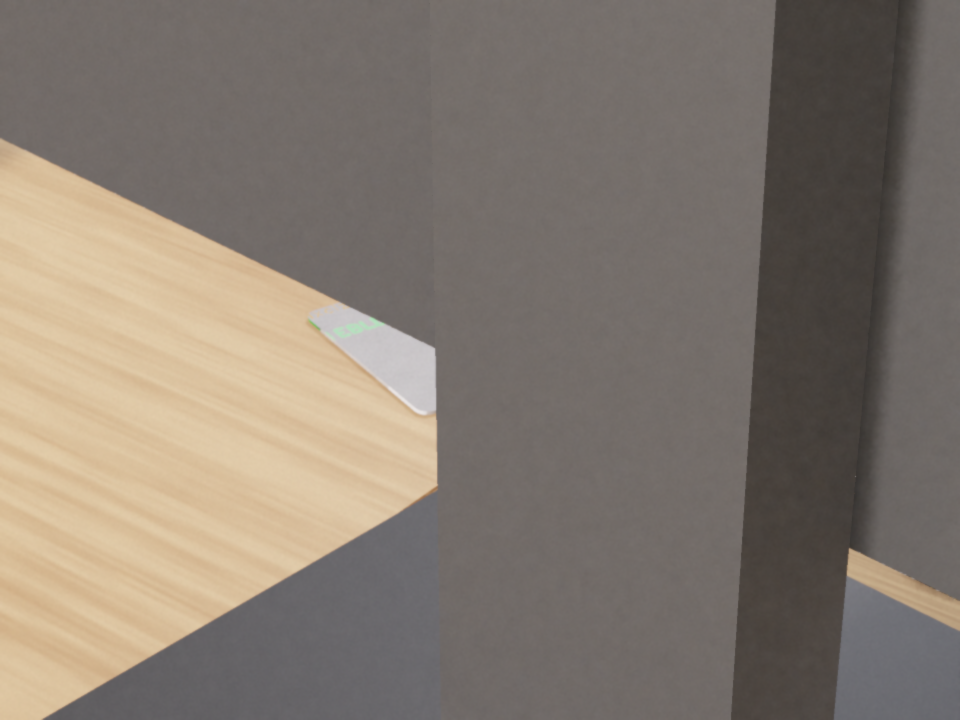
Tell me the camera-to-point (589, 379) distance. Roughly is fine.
About 32 centimetres.
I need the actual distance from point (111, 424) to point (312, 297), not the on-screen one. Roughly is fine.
About 7 centimetres.
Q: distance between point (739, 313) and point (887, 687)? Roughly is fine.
About 16 centimetres.
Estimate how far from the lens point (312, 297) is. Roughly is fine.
About 58 centimetres.
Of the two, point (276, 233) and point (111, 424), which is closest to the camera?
Point (276, 233).
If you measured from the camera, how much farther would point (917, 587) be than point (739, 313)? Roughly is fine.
About 18 centimetres.
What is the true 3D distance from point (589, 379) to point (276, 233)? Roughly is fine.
About 10 centimetres.
